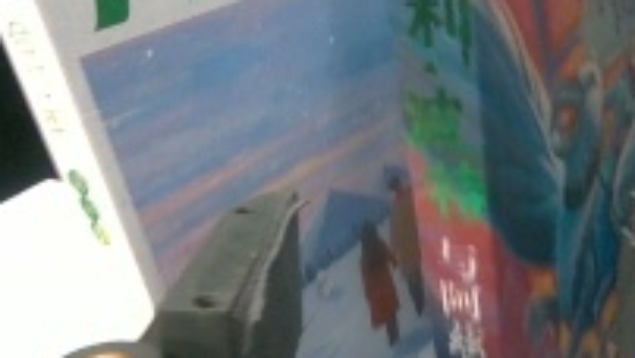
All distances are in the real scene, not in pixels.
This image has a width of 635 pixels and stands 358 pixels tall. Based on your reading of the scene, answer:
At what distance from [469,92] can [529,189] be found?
0.03 metres

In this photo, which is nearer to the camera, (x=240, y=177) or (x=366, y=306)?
(x=240, y=177)

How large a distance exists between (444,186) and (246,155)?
87 mm

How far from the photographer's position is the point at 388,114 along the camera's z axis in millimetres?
243

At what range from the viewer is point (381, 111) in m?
0.24

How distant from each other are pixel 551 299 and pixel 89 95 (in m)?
0.12

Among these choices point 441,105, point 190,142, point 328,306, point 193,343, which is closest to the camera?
point 193,343

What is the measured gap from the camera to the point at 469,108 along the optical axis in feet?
0.36

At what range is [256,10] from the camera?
19.4 cm

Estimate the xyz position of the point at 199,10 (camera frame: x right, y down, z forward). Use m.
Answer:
(-0.029, -0.043, 0.180)

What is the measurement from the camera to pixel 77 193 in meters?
0.17

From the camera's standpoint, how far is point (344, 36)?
8.74 inches

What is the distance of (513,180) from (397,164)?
12.4cm

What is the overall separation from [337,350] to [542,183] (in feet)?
0.40

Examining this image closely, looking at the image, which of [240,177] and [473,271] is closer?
[473,271]

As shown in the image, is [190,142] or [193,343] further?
[190,142]

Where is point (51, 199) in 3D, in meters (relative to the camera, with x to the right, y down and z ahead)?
(-0.213, 0.017, 0.583)

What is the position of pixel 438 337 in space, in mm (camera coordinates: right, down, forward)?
(26, 33, 141)

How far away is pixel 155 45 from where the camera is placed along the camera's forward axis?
172 mm

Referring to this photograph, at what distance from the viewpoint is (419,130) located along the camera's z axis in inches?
4.65

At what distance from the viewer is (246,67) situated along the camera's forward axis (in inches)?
7.64

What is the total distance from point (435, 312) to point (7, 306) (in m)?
0.38

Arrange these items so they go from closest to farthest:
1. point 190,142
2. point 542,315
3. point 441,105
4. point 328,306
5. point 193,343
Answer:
1. point 193,343
2. point 441,105
3. point 542,315
4. point 190,142
5. point 328,306
